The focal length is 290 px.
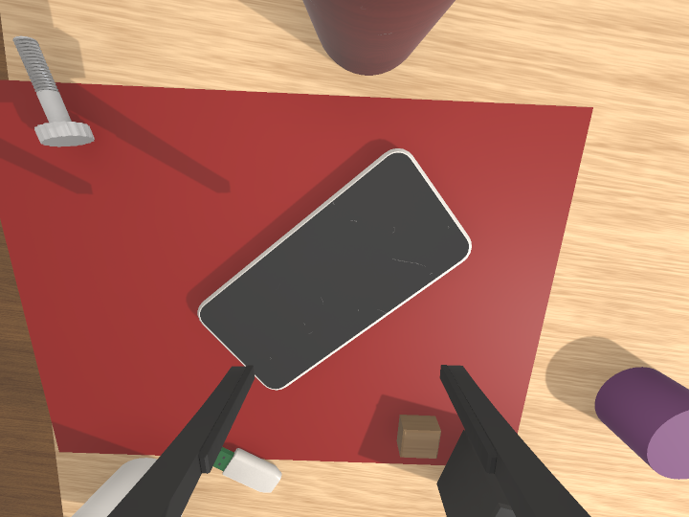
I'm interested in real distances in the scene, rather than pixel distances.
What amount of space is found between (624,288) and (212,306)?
0.226 m

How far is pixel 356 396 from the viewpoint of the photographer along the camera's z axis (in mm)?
180

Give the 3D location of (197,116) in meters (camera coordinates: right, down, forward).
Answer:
(-0.070, -0.068, 0.141)

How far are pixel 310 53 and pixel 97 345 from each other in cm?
19.8

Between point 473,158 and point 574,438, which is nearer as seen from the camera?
point 473,158

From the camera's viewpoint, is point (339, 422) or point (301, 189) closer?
point (301, 189)

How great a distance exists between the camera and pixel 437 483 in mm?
195

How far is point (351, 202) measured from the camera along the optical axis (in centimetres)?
14.3

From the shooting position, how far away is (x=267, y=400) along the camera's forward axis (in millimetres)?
181

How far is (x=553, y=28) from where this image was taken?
0.132m

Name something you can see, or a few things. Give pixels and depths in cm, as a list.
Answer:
- cylinder (649, 417): 15.2 cm
- plug (248, 469): 18.6 cm
- bolt (50, 100): 12.7 cm
- cube (471, 485): 16.4 cm
- block (418, 437): 17.2 cm
- phone (338, 271): 15.2 cm

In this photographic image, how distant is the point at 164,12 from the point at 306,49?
2.54 inches

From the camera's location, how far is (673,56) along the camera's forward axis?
0.134 metres

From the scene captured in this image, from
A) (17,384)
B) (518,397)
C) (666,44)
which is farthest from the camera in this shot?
(17,384)

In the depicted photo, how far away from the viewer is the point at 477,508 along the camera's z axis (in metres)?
0.154

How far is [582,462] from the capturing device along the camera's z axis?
193mm

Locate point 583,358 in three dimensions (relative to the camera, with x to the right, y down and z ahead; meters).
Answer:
(0.141, 0.059, 0.174)

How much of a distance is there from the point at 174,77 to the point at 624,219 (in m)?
0.235
